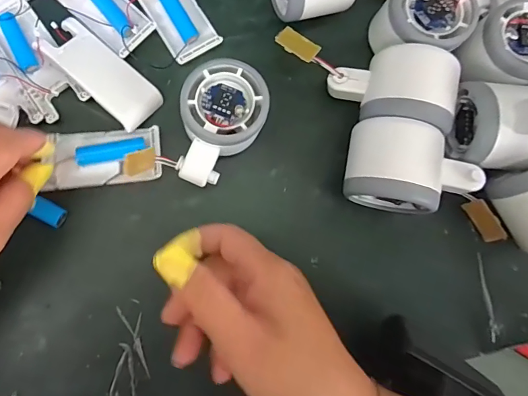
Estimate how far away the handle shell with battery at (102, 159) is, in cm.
31.7
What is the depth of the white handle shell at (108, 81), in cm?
32.7
